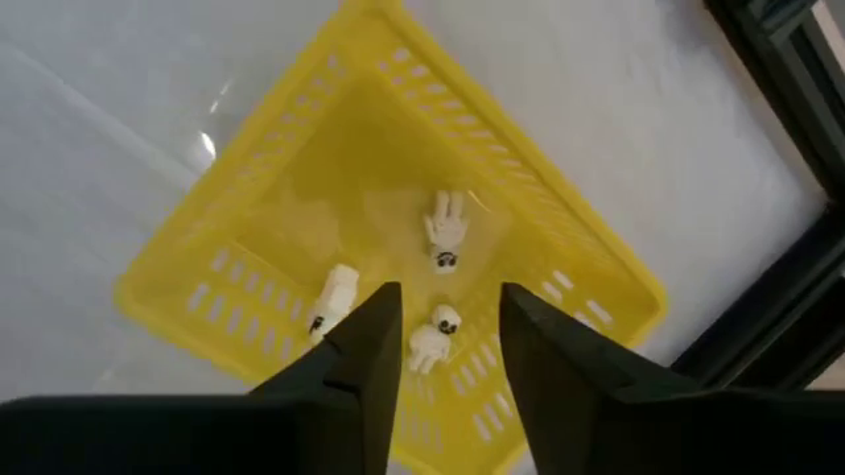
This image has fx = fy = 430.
- Along the gripper's own up/down axis, how far is the yellow basket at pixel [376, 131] from the gripper's pointing line? (in cm) Return JSON. Use signs: + is up.
- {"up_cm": 3}
- Which side of the fingers is the yellow basket on, and how far over? (in cm) Return JSON. Use signs: + is right.
- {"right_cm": -3}
- How much reach is still needed along the approach axis to get level with the yellow basket? (in cm) Return JSON.
- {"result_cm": 8}
